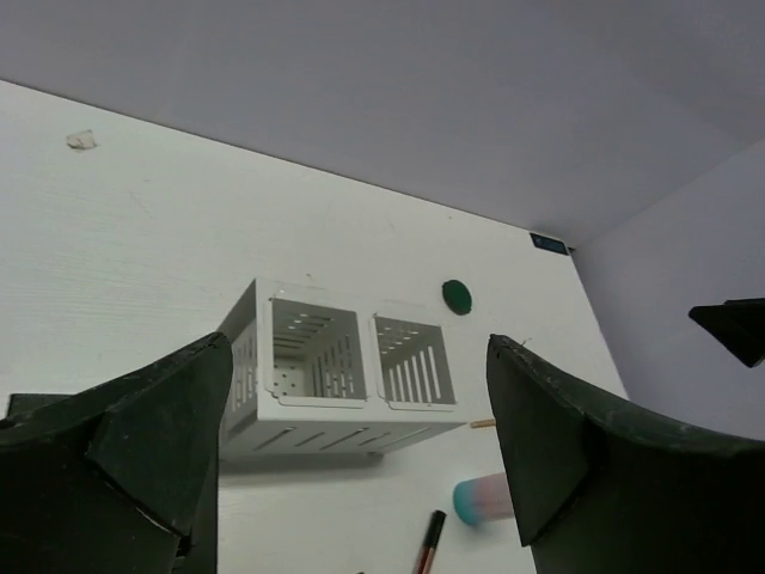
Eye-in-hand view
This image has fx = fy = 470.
L/R of the white two-compartment box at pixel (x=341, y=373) w.r.t. gripper:
left
the white two-compartment box approach-axis distance ahead of gripper (cm):
11
